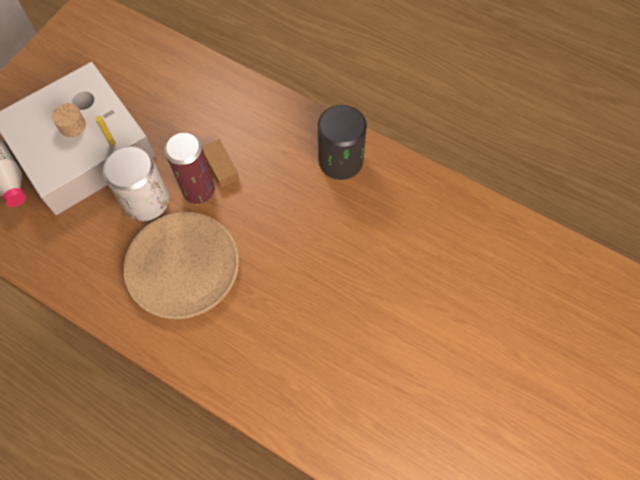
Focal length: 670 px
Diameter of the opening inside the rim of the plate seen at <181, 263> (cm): 16.5
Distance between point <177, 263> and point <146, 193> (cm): 11.7
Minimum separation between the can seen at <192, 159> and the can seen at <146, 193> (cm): 2.1
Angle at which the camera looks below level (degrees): 66
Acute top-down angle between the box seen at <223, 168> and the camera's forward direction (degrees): 27
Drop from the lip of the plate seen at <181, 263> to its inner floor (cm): 1.1
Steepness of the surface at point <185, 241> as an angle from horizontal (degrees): 0
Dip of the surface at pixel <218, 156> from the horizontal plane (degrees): 0
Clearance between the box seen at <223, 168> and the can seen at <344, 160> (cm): 13.1
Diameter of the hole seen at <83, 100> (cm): 3.6
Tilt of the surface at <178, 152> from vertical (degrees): 90
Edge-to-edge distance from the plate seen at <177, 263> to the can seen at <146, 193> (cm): 0.9
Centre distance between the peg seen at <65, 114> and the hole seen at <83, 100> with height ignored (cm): 4.8
